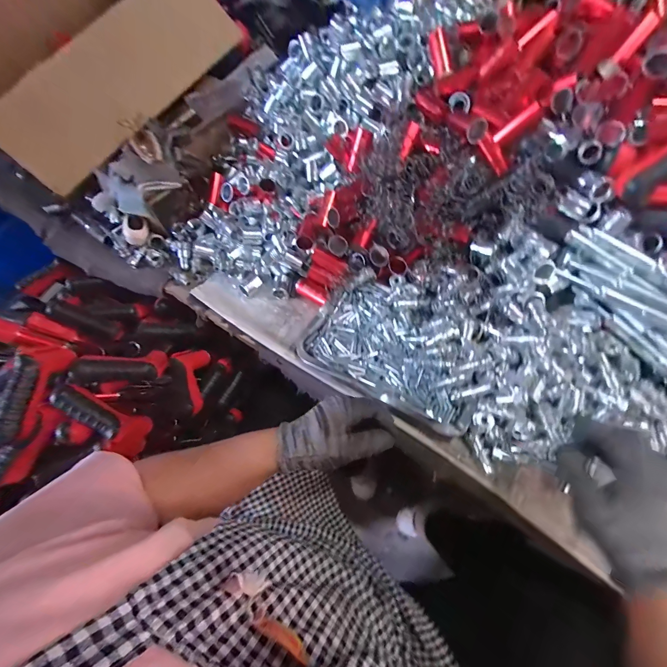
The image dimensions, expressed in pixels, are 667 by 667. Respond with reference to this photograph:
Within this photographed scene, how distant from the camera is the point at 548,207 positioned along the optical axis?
0.456m

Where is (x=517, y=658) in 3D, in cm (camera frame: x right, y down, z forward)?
(23.5, 41.4, 42.4)

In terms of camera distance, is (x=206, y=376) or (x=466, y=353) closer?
(x=466, y=353)

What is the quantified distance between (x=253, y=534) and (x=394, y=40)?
0.729 m

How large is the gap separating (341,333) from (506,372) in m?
0.230

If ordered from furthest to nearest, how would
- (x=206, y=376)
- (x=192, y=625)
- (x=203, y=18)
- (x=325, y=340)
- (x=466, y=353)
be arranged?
1. (x=203, y=18)
2. (x=206, y=376)
3. (x=325, y=340)
4. (x=466, y=353)
5. (x=192, y=625)

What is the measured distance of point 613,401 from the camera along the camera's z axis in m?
0.385

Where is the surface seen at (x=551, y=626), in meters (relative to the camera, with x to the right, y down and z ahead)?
(0.276, 0.371, 0.421)

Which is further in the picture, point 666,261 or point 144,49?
point 144,49

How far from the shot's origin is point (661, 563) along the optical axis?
0.245 metres

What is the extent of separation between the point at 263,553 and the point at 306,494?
30.9cm

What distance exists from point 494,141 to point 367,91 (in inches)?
9.44

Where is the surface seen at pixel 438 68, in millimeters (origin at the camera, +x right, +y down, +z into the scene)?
(166, -420, 527)

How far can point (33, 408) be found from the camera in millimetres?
414

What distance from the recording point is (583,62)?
454 mm

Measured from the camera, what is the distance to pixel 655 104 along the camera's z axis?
0.407 m

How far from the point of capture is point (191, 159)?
617 millimetres

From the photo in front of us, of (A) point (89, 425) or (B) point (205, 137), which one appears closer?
(A) point (89, 425)

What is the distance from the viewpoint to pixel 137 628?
0.576ft

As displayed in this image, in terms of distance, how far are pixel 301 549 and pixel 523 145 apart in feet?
1.847

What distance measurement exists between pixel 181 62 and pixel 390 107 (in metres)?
0.842

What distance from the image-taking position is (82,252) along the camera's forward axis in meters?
0.668

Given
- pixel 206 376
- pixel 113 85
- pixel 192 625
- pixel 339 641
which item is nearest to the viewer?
pixel 192 625
